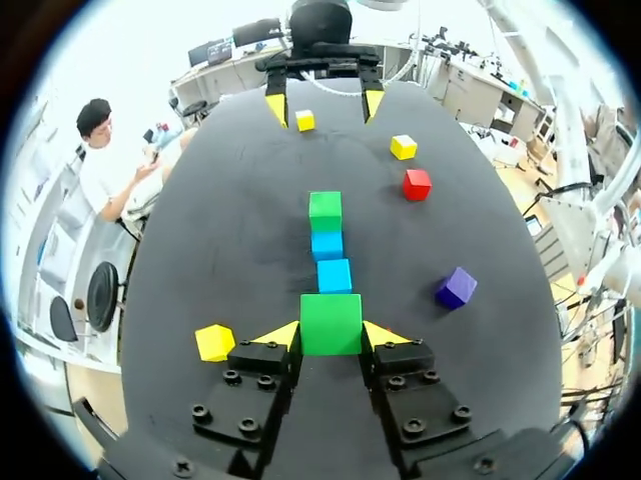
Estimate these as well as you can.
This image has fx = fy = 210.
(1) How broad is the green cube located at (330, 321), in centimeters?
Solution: 3.2 cm
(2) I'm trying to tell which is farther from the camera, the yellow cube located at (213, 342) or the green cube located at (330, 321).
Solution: the yellow cube
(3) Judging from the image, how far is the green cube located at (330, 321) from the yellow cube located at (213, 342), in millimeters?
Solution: 143 mm
